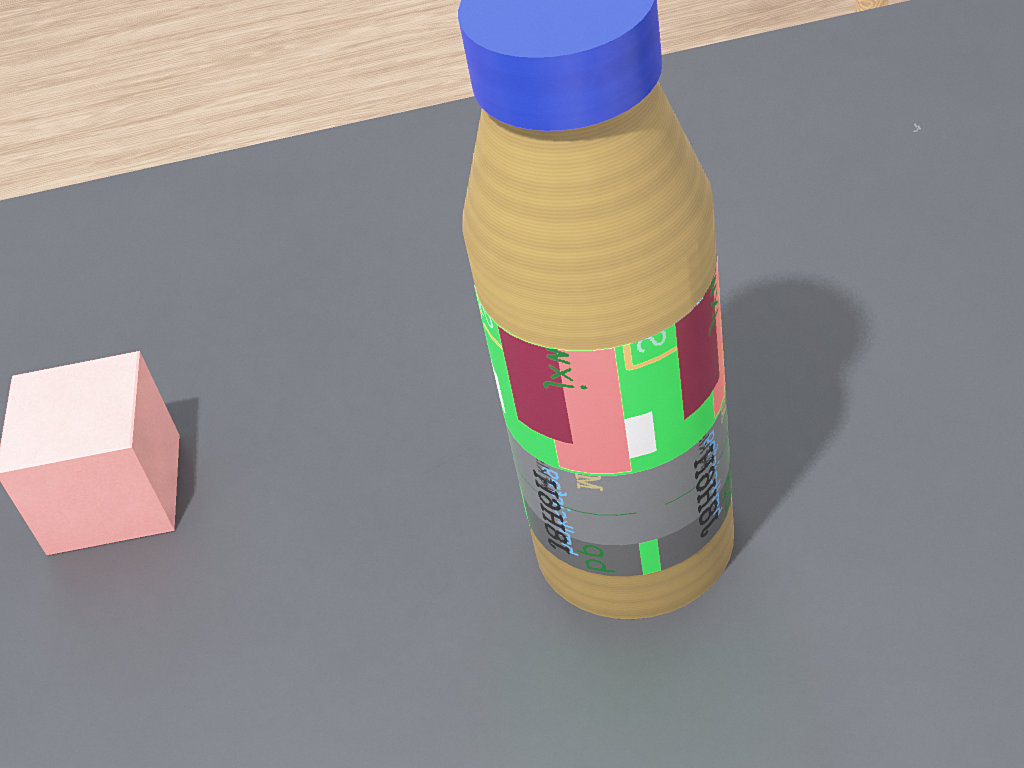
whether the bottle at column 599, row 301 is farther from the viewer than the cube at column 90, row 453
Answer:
No.
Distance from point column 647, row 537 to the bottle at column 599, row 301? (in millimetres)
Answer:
My estimate is 63 millimetres.
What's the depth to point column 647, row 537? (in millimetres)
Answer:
279 millimetres from the camera.
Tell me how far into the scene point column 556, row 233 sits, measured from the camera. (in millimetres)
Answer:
Close to 229 millimetres.
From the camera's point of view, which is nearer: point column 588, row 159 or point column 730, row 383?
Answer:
That's point column 588, row 159.
